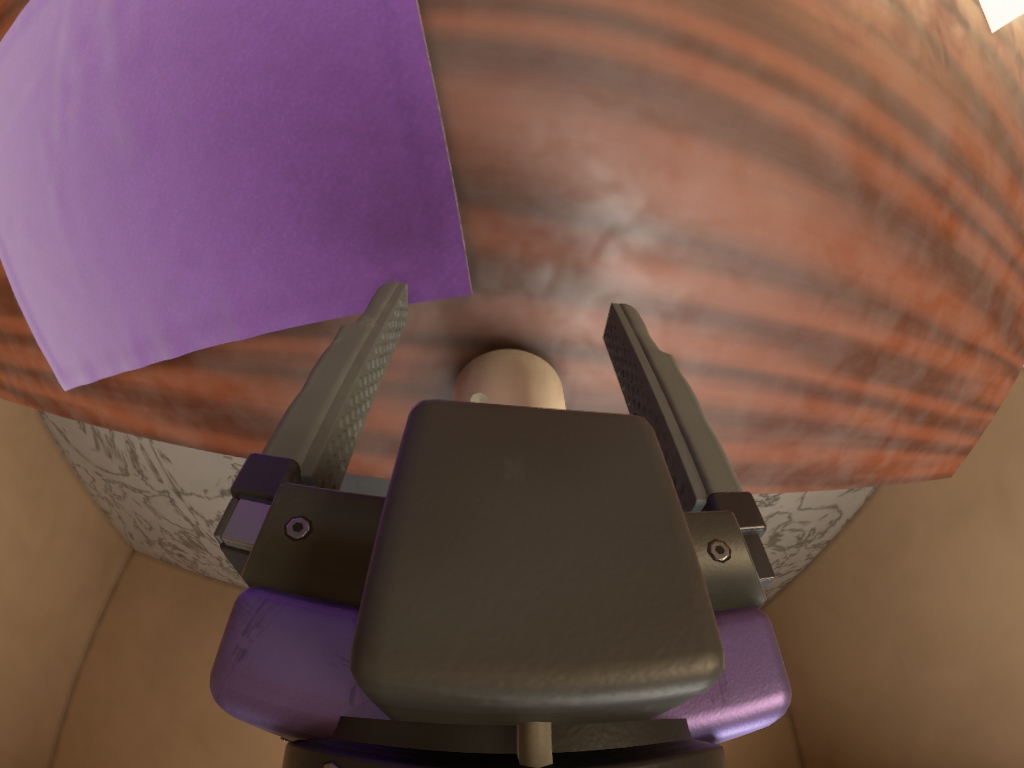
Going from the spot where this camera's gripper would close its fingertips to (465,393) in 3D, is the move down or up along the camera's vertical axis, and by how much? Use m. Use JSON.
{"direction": "down", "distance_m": 0.034}

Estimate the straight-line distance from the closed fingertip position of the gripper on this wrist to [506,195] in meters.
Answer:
0.054

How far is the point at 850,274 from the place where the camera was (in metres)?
0.186

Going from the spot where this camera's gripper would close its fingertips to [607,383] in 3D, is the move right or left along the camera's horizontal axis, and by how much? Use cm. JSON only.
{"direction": "right", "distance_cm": 5.5}

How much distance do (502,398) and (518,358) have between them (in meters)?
0.034

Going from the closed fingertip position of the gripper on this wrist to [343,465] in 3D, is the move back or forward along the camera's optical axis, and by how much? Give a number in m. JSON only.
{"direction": "back", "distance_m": 0.069}

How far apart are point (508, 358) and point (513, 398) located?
32mm

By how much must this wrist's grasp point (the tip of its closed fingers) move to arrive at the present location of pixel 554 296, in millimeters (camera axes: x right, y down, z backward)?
(22, -13, -35)

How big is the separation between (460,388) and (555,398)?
47 millimetres

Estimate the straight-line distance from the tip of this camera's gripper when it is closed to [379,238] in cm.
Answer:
7.1

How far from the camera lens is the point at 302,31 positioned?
11.8 cm

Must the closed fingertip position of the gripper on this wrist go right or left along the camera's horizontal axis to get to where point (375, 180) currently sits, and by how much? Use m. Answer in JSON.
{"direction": "left", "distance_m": 0.058}

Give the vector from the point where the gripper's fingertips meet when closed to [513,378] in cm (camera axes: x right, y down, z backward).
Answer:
(0.2, 2.7, -2.8)

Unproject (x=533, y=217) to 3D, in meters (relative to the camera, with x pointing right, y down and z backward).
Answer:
(0.010, -0.075, -0.178)

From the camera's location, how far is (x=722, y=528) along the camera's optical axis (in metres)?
0.064

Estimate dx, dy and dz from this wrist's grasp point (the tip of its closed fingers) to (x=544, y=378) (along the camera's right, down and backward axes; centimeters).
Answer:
(1.7, 2.7, -3.7)

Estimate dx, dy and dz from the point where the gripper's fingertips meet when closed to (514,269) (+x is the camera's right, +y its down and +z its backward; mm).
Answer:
(3, -24, -27)

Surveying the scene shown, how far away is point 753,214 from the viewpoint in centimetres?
17.2

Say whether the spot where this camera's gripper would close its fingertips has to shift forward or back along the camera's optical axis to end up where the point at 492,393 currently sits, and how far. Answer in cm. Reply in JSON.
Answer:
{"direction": "forward", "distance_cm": 1.9}

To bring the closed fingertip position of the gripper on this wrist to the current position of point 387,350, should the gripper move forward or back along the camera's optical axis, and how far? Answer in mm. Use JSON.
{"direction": "back", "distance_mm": 30}
